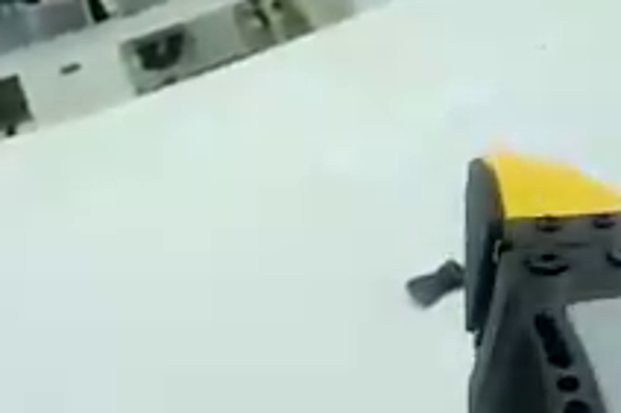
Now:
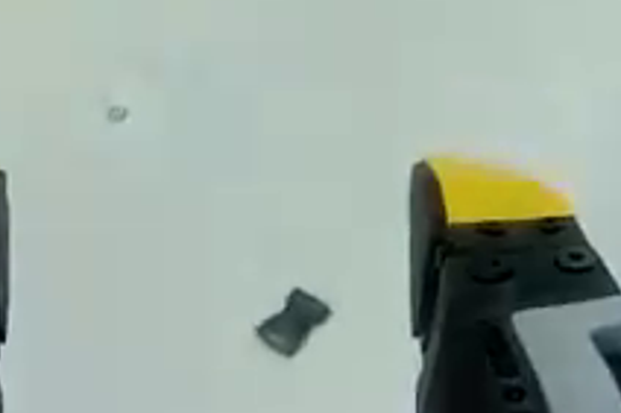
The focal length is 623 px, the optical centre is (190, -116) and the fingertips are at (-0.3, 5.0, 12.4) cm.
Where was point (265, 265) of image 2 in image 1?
[434, 247]
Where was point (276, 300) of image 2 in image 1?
[431, 266]
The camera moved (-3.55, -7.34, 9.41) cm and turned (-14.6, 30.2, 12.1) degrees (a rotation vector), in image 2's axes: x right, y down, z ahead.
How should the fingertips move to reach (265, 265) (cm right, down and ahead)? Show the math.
In image 1: (434, 247)
Lens distortion: large, but it mostly cancels out here
Without the rotation = (434, 247) rotated by (14.6, -30.2, -12.1) degrees = (131, 22)
Shift in y = 22 - 265 = -243 px
Pixels from centre = 22 - (-116) = 138 px
Depth = (focal length · move down - pixels from centre · move ahead) / shift = (623 · (-7.34) - 138 · 9.41) / (-243) = (-4572.82 - 1298.58) / (-243) = -5871.4 / (-243) = 24.2 cm
Right of the camera ≈ 3.4 cm
Down from the camera ≈ 17.2 cm
Offset = (right, down, depth) - fingertips = (3.4, 17.2, 24.2) - (-0.3, 5.0, 12.4) = (3.7, 12.2, 11.8) cm
Is that point where the fingertips would close? no
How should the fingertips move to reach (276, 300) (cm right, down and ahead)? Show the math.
In image 1: (431, 266)
Lens distortion: large, but it mostly cancels out here
Without the rotation = (431, 266) rotated by (14.6, -30.2, -12.1) degrees = (132, 37)
Shift in y = 37 - 300 = -263 px
Pixels from centre = 37 - (-116) = 153 px
Depth = (focal length · move down - pixels from centre · move ahead) / shift = (623 · (-7.34) - 153 · 9.41) / (-263) = (-4572.82 - 1439.73) / (-263) = -6012.55 / (-263) = 22.9 cm
Right of the camera ≈ 3.8 cm
Down from the camera ≈ 18.4 cm
Offset = (right, down, depth) - fingertips = (3.8, 18.4, 22.9) - (-0.3, 5.0, 12.4) = (4.1, 13.4, 10.5) cm
Is that point where the fingertips would close? no
